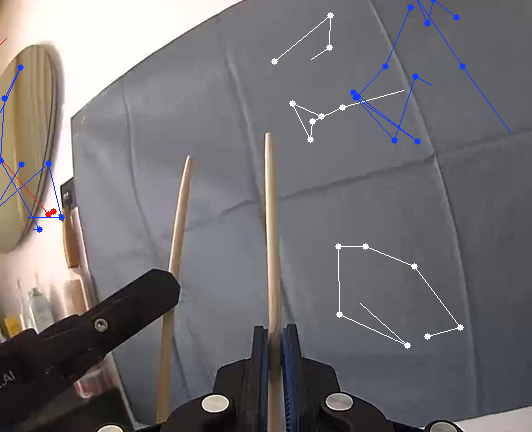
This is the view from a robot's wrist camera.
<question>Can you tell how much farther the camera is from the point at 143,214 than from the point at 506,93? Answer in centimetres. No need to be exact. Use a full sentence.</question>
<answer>Subtracting the depth of the point at 506,93 from that of the point at 143,214 gives 22 centimeters.</answer>
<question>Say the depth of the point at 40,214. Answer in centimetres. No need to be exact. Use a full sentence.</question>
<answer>The point at 40,214 lies at roughly 66 centimeters from the camera.</answer>
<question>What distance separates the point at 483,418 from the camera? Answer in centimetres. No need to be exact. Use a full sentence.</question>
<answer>The range from the camera to the point at 483,418 is 29 centimeters.</answer>
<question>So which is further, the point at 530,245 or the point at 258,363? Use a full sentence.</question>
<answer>Given the point at 530,245 and the point at 258,363, the farther one from the lens is the point at 530,245.</answer>
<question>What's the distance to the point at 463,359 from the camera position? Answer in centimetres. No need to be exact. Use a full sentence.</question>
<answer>From the look of it, the point at 463,359 is 30 centimeters from the camera.</answer>
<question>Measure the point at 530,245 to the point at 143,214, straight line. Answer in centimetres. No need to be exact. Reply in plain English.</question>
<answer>Straight-line distance, the point at 530,245 to the point at 143,214: 52 centimeters.</answer>
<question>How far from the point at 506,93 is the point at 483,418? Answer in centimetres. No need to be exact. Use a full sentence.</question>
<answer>The point at 483,418 and the point at 506,93 sit about 37 centimeters from each other.</answer>
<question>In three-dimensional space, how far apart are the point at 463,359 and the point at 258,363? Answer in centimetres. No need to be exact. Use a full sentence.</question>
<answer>The distance separating the point at 463,359 and the point at 258,363 is roughly 32 centimeters.</answer>
